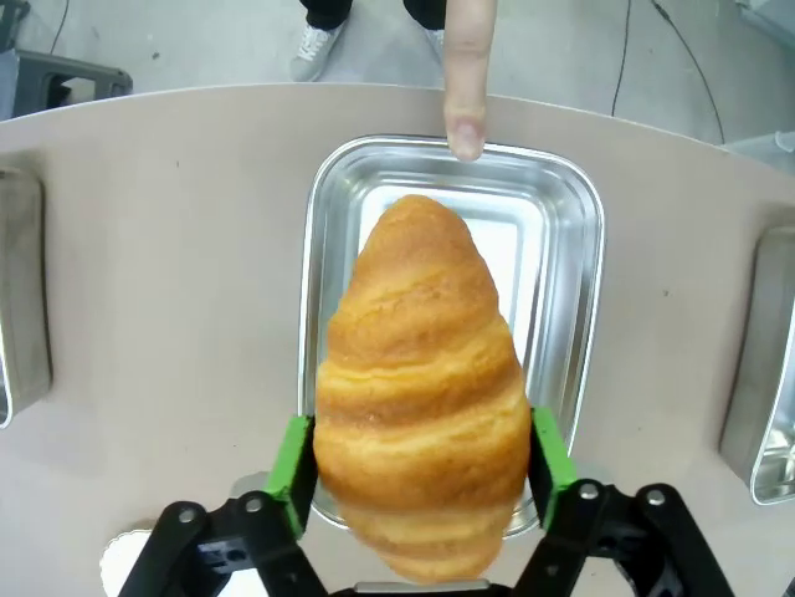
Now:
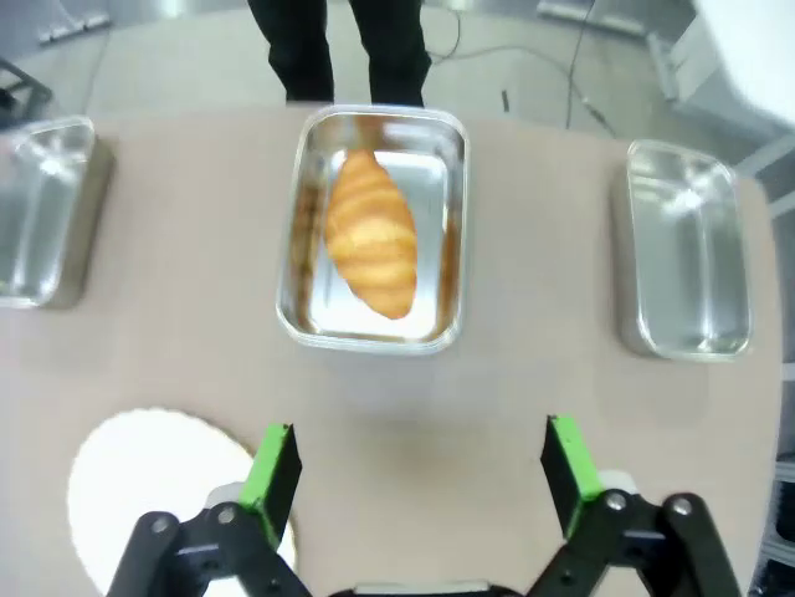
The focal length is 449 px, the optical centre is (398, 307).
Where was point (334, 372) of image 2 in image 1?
hidden
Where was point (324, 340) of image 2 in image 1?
hidden
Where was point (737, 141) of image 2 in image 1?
out of view
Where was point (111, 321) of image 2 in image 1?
[93, 419]
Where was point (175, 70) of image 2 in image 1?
out of view
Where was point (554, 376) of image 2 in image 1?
hidden
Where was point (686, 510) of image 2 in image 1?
on the gripper
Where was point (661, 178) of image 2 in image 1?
out of view
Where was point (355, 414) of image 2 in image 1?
hidden
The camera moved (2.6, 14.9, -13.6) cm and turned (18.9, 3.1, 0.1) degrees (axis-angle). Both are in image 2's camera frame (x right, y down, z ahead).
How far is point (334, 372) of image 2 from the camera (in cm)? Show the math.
Same point in image 1: hidden, so can't triangulate
Estimated depth ≈ 34.7 cm
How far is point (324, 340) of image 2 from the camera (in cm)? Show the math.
Same point in image 1: hidden, so can't triangulate
Estimated depth ≈ 30.0 cm
